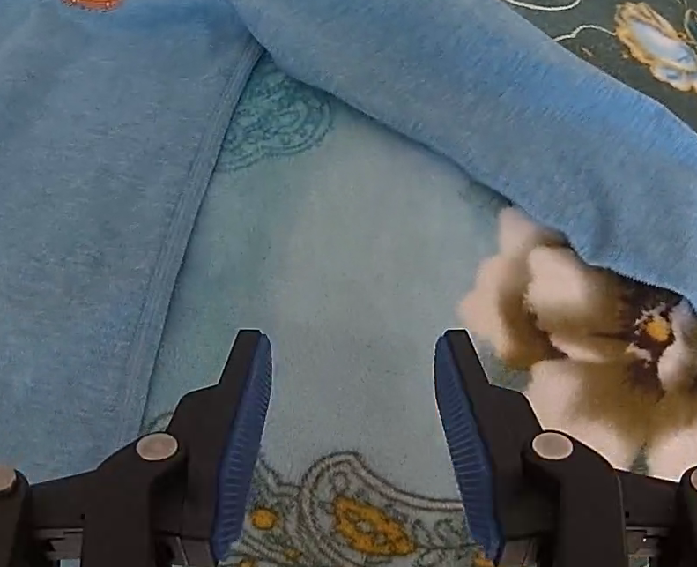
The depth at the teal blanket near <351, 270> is 20.2 cm.
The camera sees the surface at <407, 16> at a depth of 23.4 cm.
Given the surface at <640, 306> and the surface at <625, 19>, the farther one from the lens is the surface at <625, 19>.
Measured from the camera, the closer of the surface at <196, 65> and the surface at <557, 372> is the surface at <557, 372>.
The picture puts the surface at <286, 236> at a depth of 20.6 cm.
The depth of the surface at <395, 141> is 22.9 cm.
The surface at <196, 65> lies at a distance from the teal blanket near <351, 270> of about 13.4 cm.
